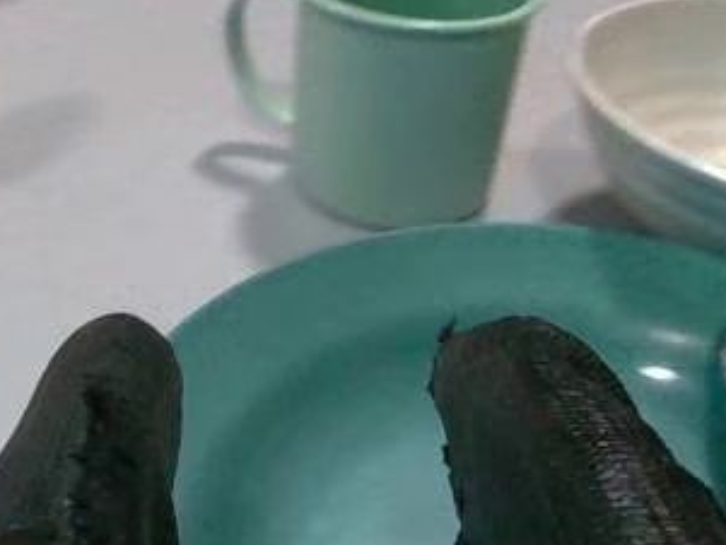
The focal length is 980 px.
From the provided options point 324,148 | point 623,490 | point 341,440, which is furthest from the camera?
point 324,148

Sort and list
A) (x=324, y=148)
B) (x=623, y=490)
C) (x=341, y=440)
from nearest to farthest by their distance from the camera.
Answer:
(x=623, y=490) → (x=341, y=440) → (x=324, y=148)

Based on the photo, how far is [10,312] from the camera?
29.1 centimetres

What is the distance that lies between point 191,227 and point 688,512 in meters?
0.28

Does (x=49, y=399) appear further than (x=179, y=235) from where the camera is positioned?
No

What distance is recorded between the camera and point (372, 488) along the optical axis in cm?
23.7

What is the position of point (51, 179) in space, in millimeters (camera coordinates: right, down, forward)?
(-116, -34, 353)

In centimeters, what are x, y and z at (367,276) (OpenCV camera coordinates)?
(0.0, 0.1, 26.8)

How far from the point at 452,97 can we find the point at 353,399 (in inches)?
4.27

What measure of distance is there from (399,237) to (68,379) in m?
0.20

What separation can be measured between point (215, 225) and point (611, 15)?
15.4 centimetres

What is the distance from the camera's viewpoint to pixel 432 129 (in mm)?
315

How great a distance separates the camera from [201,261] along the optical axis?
1.038 feet

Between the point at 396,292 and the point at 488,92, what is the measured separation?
0.08 m

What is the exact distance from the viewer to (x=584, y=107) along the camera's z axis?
0.992ft

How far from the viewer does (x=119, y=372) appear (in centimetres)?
8.6

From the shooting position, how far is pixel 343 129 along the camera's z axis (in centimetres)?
31.7

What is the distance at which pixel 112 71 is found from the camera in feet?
1.41

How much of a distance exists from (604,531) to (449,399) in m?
0.03

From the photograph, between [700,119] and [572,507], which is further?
[700,119]

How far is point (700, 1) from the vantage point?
1.214ft

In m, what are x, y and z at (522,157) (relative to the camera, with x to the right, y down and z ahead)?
(0.059, -0.044, 0.387)

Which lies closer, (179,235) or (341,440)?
(341,440)
